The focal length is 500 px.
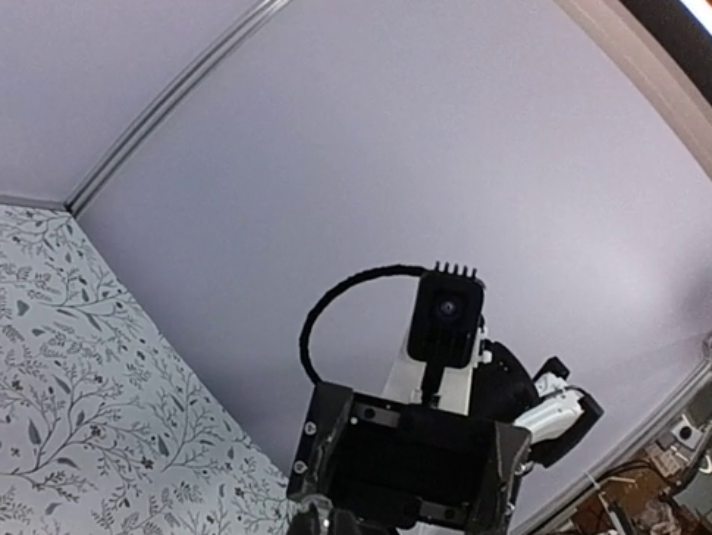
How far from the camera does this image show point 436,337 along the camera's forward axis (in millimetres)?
262

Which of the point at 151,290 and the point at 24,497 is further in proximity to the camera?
the point at 151,290

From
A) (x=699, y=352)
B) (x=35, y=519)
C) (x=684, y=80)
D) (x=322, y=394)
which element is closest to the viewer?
(x=322, y=394)

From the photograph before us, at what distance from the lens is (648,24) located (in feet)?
6.448

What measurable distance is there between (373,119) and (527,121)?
265mm

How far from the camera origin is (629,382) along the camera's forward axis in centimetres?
78.8

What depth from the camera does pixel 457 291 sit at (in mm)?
262

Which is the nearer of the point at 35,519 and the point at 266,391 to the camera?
the point at 35,519

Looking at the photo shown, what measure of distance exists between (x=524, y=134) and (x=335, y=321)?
1.481 feet

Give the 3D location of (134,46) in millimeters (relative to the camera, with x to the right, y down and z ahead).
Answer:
(-337, -344, 670)

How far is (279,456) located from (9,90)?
2.384ft

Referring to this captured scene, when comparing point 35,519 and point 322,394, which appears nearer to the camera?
point 322,394

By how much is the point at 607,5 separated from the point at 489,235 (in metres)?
1.919

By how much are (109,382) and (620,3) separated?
2527 mm

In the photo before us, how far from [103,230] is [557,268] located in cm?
82.2

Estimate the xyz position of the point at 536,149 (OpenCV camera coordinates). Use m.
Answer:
(0.308, -0.200, 0.801)

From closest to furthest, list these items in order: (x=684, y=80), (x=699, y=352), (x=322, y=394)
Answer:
1. (x=322, y=394)
2. (x=699, y=352)
3. (x=684, y=80)

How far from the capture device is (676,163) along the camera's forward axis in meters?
0.776

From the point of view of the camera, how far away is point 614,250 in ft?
2.590

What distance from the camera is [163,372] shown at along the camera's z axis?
71.2 cm

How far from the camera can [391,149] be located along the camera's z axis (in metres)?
0.824

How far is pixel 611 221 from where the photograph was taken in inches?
31.08

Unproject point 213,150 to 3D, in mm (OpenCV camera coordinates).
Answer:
(-252, -209, 851)
